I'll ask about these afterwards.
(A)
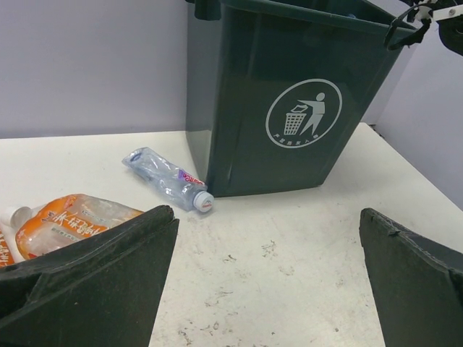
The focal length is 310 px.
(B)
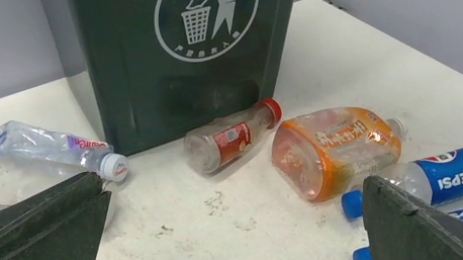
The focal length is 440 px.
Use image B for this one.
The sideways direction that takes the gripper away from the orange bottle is left.
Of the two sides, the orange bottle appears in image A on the left.
